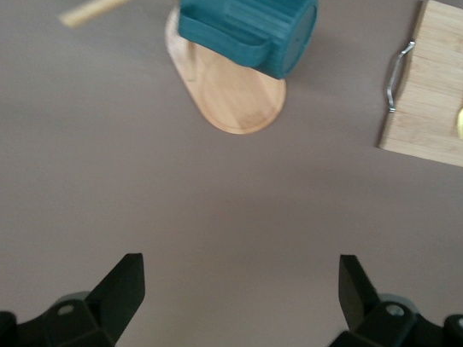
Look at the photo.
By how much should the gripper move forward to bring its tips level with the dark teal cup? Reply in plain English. Roughly 0.100 meters ahead of the tips.
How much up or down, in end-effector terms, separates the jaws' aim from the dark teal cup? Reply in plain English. Move 0.157 meters up.
